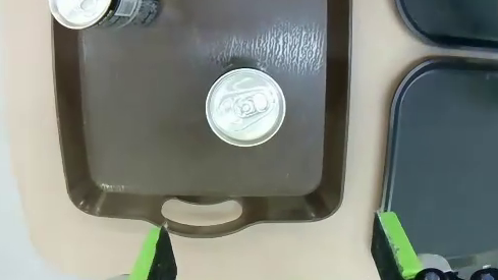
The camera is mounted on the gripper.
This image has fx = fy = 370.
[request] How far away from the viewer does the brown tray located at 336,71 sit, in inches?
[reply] 13.6 inches
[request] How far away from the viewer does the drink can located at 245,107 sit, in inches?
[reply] 9.2 inches
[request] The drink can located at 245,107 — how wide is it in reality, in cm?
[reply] 5.1 centimetres
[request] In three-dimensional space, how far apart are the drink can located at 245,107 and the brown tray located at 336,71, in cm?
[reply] 14.5 centimetres
